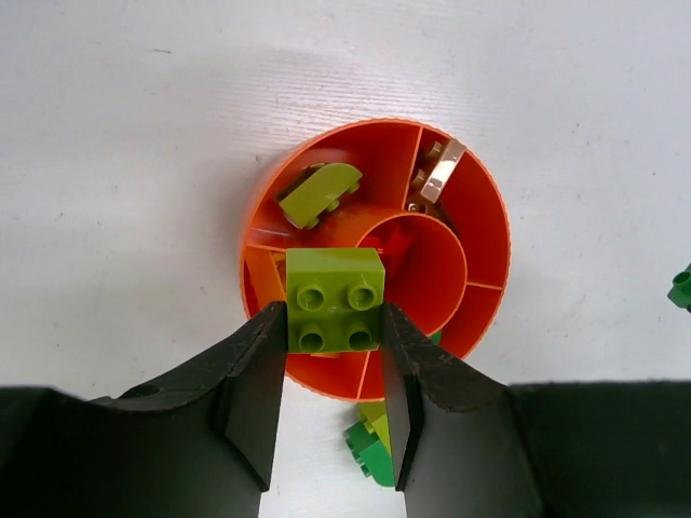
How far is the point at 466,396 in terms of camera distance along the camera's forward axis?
69 millimetres

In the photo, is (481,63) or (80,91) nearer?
(80,91)

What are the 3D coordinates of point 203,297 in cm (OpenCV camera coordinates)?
(-9.8, 2.2, 28.6)

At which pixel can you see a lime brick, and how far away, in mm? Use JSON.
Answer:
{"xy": [335, 294], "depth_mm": 136}

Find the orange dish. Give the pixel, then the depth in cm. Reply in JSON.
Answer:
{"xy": [479, 232], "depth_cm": 25.2}

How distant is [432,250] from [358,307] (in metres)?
0.097

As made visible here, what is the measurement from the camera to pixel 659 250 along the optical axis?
40.5 cm

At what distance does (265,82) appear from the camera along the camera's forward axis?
270 mm

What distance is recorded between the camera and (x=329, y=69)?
0.918 feet

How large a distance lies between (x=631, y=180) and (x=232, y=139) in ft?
1.137

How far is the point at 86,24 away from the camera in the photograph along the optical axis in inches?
9.28

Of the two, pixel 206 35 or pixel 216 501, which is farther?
pixel 206 35

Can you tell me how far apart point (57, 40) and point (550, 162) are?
1.150 feet

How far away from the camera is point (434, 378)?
0.261 ft

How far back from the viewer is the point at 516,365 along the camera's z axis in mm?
381

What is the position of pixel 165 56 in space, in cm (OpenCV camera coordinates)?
(-10.9, -12.5, 25.0)

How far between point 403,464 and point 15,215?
26.7 cm

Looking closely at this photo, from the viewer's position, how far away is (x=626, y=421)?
32 millimetres

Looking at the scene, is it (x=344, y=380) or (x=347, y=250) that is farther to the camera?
(x=344, y=380)
